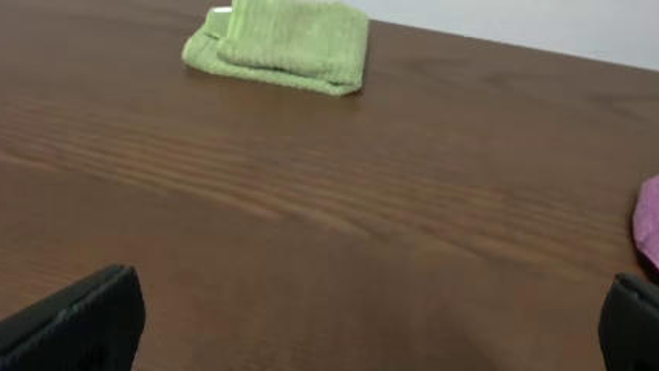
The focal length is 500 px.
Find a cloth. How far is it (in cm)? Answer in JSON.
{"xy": [288, 40], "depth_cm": 48.2}
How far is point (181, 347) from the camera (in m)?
0.250
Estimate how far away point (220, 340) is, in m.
0.255
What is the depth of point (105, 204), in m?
0.322
